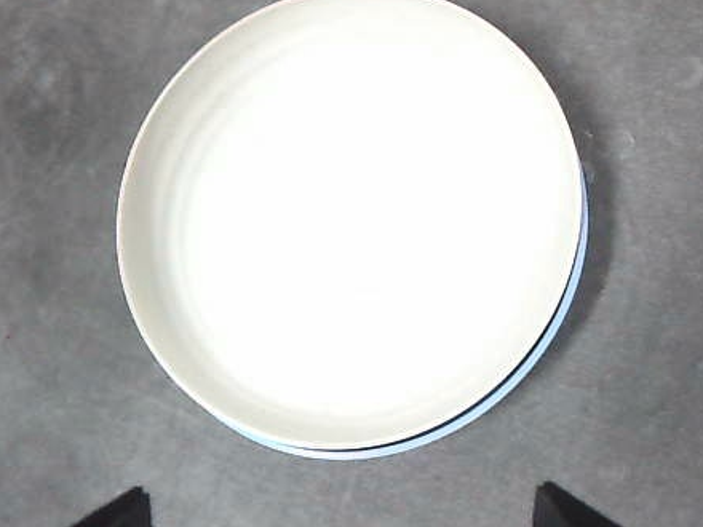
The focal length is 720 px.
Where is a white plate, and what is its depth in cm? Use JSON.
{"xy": [353, 219], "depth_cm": 34.1}
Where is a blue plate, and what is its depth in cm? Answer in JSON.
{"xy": [569, 297], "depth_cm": 28.9}
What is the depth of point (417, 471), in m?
0.313
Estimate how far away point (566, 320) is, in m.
0.309
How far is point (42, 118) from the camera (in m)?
0.406
